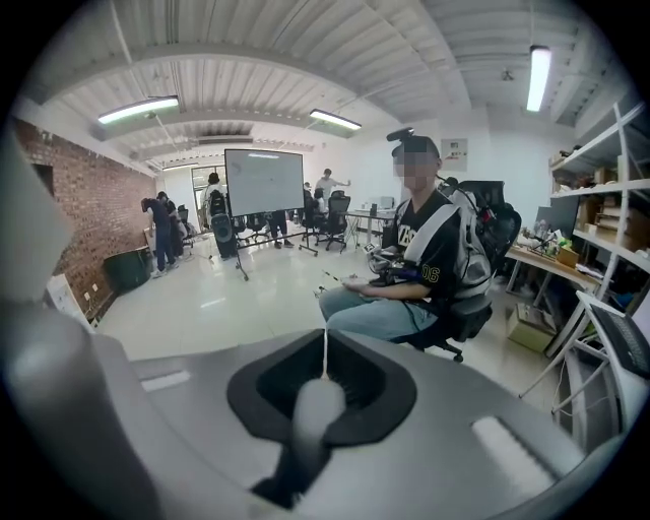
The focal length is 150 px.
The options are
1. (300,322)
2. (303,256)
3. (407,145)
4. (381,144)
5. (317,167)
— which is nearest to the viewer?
(407,145)

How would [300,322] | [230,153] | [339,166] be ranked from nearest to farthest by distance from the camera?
[300,322], [230,153], [339,166]

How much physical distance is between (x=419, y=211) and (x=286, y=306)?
4.607 feet

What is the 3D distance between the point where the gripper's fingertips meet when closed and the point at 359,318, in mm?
546

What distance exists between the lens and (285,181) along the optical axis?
87.66 inches

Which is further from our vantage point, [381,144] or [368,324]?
[381,144]

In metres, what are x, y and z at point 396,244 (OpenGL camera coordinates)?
(0.389, 0.069, -0.824)

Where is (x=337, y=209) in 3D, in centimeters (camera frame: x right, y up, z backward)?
(17.9, 88.2, -280.5)

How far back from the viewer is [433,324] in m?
0.564

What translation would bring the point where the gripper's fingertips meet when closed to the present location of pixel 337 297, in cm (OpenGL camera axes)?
(5.7, -16.2, -68.2)

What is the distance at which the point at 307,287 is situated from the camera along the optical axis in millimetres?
1798

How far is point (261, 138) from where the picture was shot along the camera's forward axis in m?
3.887

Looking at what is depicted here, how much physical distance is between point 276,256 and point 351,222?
221.8 centimetres

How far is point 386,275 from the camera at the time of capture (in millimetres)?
729

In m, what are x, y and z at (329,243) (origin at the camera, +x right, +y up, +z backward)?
(0.028, 0.268, -3.085)

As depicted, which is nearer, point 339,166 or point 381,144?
point 381,144

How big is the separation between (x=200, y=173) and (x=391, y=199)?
6745mm

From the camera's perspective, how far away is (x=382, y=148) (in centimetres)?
317.6

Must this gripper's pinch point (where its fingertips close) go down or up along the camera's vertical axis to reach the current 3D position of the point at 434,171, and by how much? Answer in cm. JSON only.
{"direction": "up", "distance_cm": 40.3}

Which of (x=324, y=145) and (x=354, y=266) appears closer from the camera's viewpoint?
(x=354, y=266)

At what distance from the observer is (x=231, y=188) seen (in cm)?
172.0

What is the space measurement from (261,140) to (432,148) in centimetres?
558.9

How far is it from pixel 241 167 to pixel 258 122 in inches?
78.27

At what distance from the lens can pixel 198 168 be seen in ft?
14.008

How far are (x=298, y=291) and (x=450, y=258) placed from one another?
1.531 metres

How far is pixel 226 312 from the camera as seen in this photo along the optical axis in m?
1.360

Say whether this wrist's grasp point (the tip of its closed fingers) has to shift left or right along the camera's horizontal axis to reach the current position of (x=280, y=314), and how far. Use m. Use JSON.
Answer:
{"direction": "left", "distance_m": 0.447}
